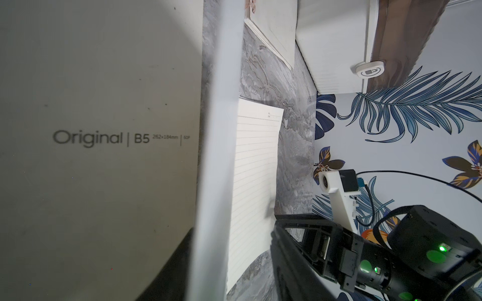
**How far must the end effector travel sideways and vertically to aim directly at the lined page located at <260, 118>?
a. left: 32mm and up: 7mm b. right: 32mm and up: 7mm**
b

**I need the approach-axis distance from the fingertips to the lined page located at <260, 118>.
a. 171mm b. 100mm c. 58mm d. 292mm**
a

